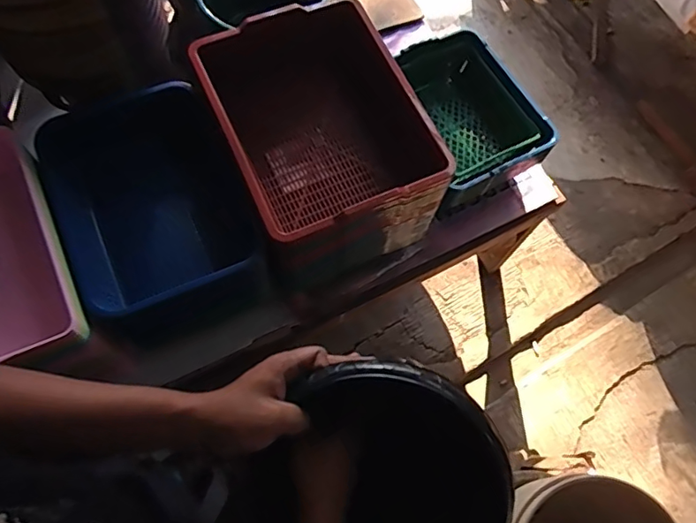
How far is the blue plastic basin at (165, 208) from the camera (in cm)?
83.7
